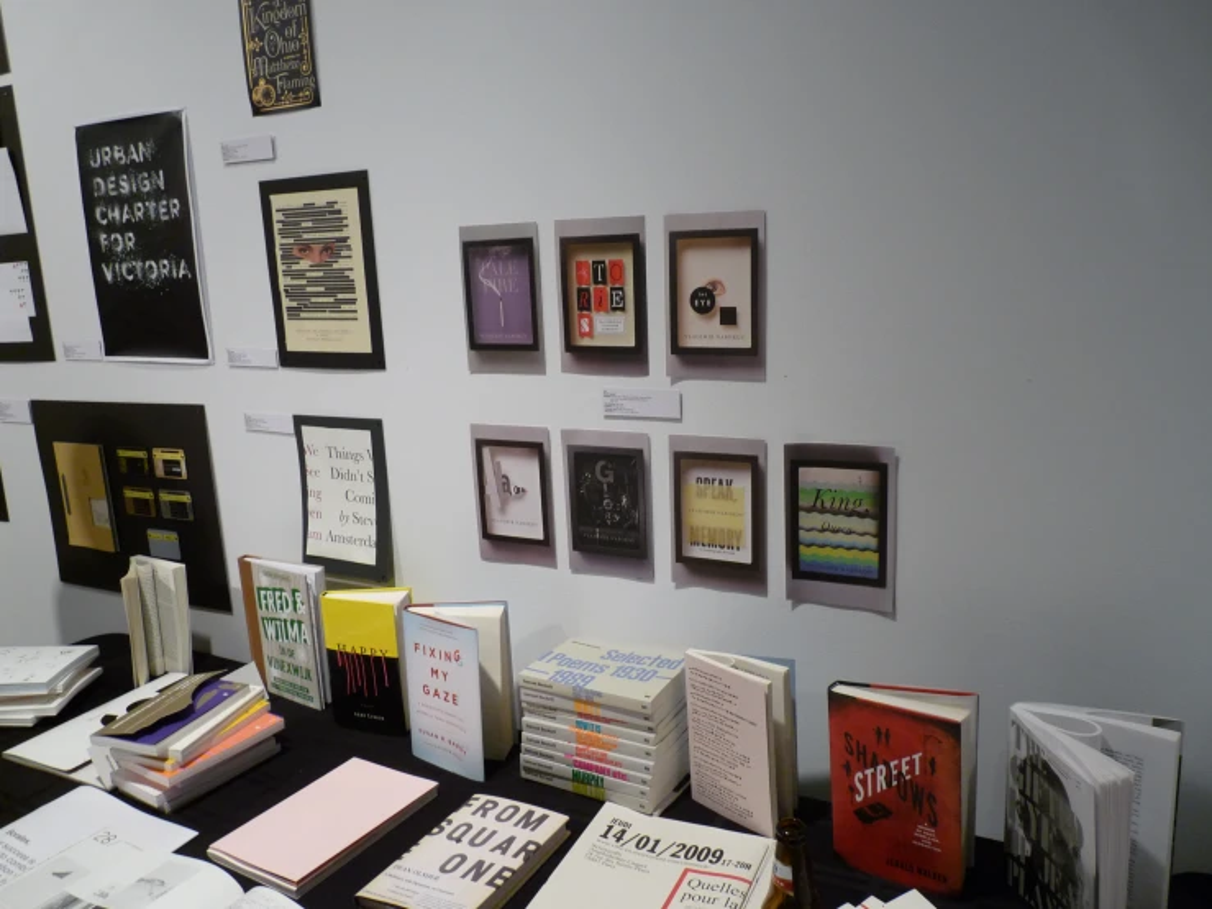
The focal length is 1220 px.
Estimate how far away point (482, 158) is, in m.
1.413
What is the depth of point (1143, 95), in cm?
111.4
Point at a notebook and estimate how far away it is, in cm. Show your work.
Pixel: (322, 826)
Endpoints: (225, 867), (430, 780)
Span in pixels = sqrt((430 - 225)^2 + (867 - 780)^2) = 223 px
Real span: about 23.6 cm
Distance = focal length * real span / span in pixels = 1220 * 23.6 / 223 = 129.1 cm
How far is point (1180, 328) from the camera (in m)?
1.134
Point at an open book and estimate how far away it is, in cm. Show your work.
Pixel: (742, 739)
Endpoints: (724, 653), (763, 835)
Span in pixels = sqrt((763 - 724)^2 + (835 - 653)^2) = 186 px
Real span: about 19.0 cm
Distance = focal length * real span / span in pixels = 1220 * 19.0 / 186 = 124.6 cm
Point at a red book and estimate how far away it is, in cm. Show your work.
Pixel: (904, 783)
Endpoints: (888, 686), (922, 890)
Span in pixels = sqrt((922 - 888)^2 + (890 - 686)^2) = 207 px
Real span: about 19.7 cm
Distance = focal length * real span / span in pixels = 1220 * 19.7 / 207 = 116.1 cm
